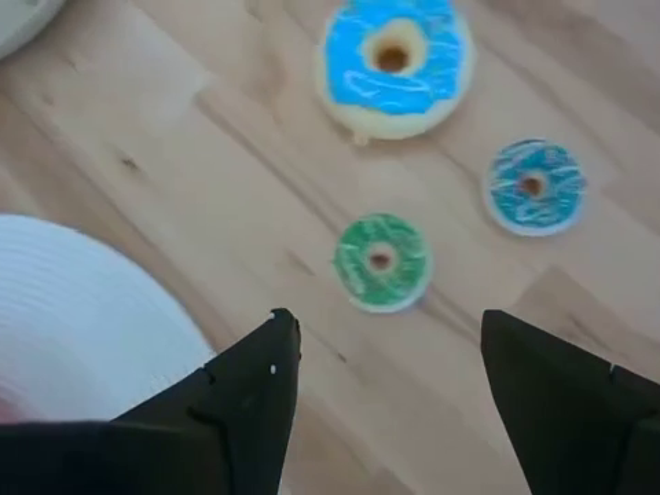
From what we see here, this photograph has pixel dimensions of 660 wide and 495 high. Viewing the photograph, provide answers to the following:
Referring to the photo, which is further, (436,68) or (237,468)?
(436,68)

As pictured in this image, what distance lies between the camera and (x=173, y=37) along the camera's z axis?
0.925ft

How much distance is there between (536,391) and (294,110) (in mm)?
216

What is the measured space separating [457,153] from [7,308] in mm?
272

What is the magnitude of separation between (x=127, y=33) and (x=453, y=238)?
240 millimetres

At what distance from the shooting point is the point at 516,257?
0.22 m

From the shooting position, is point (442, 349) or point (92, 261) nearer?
point (442, 349)

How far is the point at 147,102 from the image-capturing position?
277 mm

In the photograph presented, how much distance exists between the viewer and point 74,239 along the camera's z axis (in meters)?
0.27

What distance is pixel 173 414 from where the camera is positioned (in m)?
0.06

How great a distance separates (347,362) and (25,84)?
0.890ft

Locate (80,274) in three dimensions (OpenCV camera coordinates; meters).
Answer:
(-0.143, 0.015, 0.261)

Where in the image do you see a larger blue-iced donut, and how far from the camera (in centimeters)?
[392, 62], 23.5 centimeters

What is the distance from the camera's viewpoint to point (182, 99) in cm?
27.3

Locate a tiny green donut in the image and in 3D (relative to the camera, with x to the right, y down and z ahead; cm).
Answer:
[381,259], at (2.6, 0.6, 22.3)

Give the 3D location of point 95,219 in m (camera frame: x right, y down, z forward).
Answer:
(-0.139, -0.017, 0.270)

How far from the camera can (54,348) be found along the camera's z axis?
10.09 inches

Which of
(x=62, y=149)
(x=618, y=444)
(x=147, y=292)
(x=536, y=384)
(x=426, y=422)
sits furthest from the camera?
(x=62, y=149)

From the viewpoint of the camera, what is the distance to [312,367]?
9.16 inches

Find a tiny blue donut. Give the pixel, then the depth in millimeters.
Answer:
(534, 186), 215 millimeters
